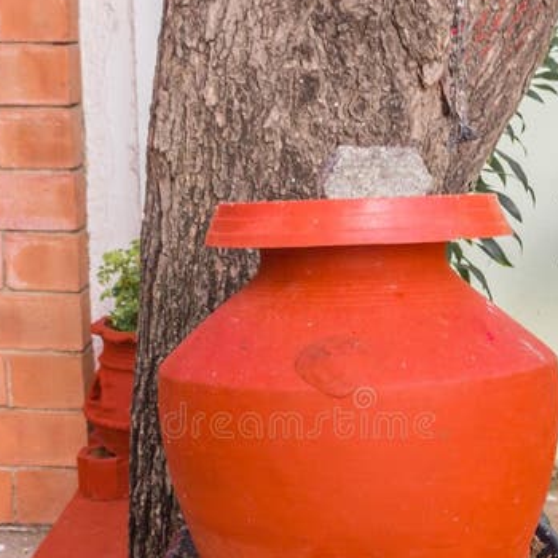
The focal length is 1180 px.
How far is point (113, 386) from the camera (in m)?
2.916
